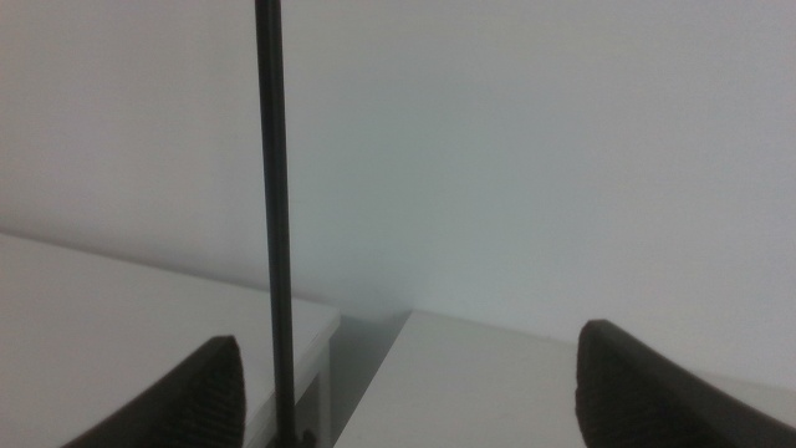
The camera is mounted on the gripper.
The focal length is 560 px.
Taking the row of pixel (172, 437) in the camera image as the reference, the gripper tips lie above it.
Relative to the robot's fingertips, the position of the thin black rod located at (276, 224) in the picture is higher.
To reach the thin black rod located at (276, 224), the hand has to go left.
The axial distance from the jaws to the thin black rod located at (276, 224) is 31.4 cm.
